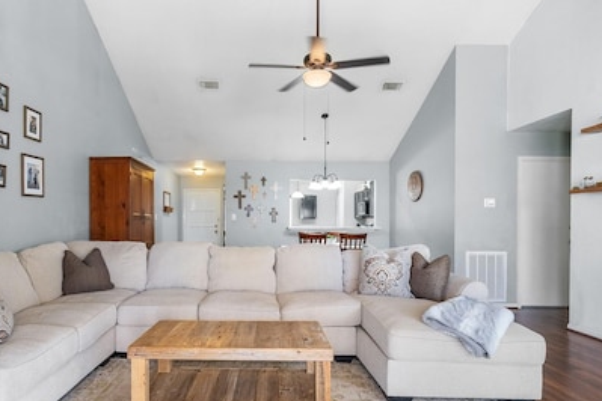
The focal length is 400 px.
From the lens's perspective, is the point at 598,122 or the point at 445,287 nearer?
the point at 445,287

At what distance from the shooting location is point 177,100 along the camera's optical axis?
18.7ft

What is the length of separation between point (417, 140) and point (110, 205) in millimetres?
4474

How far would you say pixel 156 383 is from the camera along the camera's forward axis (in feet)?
6.92

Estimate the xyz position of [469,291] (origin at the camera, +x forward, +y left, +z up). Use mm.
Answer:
(2870, -1142, -642)

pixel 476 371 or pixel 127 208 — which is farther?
pixel 127 208

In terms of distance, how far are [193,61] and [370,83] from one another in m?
2.37

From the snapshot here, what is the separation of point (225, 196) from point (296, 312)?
190 inches

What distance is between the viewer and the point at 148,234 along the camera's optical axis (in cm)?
495

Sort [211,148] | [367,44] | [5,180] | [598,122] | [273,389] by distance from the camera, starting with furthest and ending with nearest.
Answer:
[211,148]
[367,44]
[598,122]
[5,180]
[273,389]

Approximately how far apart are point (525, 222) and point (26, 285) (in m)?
5.35

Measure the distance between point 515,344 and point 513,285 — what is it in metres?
3.14

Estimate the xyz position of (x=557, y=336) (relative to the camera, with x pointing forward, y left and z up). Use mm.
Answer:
(3880, -2313, -1269)

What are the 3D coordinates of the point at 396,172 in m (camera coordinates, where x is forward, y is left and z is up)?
(7.31, -1.61, 0.46)

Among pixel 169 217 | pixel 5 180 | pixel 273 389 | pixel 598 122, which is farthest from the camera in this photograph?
pixel 169 217

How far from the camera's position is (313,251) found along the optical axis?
3.56 metres

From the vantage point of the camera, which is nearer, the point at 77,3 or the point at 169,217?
the point at 77,3

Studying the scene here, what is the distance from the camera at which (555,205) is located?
207 inches

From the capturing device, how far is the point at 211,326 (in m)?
2.21

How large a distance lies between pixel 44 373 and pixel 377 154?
6.47 meters

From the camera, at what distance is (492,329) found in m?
2.21

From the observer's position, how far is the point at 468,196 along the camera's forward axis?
509 centimetres

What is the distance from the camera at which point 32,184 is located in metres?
3.30
